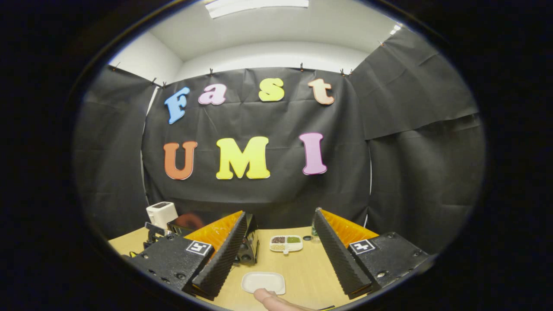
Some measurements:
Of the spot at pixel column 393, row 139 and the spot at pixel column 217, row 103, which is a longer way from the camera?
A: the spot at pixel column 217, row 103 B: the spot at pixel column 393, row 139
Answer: A: the spot at pixel column 217, row 103
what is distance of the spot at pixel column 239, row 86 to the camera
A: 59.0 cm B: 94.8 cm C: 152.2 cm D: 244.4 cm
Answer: B: 94.8 cm
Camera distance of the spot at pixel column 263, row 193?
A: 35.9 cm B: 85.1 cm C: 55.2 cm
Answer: B: 85.1 cm
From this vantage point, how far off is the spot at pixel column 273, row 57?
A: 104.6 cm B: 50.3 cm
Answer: A: 104.6 cm
